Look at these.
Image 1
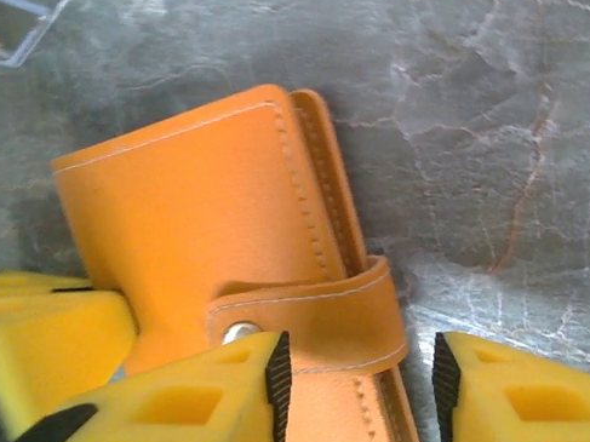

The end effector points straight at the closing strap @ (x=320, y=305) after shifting 0.3 inches to the left and 0.2 inches up.
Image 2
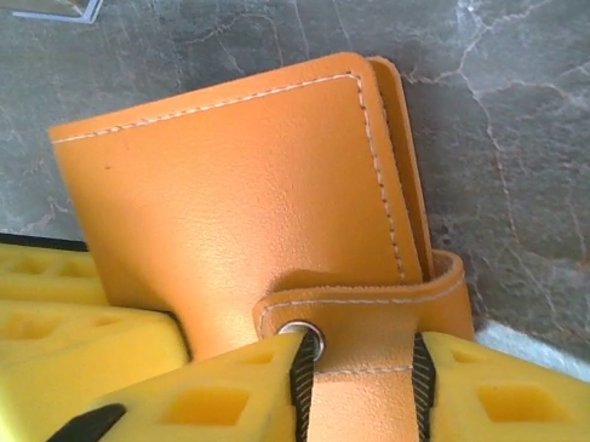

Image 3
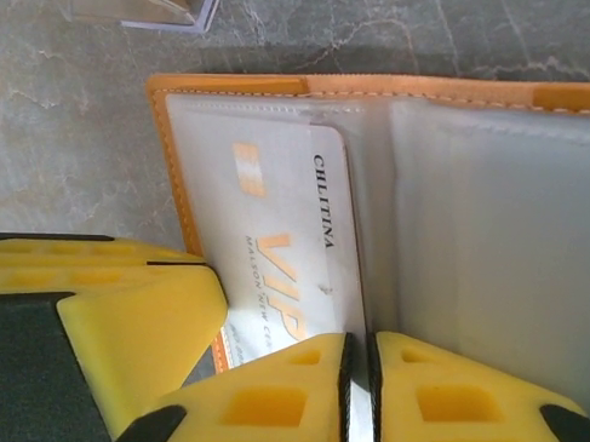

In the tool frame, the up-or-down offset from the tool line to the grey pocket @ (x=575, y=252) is 1.4 inches up.
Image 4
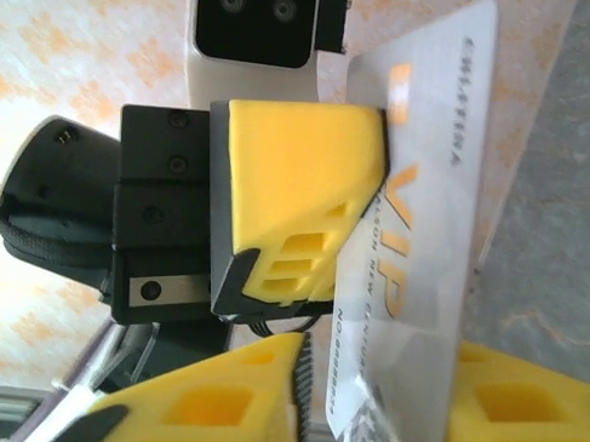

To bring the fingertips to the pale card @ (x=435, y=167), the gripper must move 0.4 inches to the right, 1.6 inches up and 0.1 inches back.
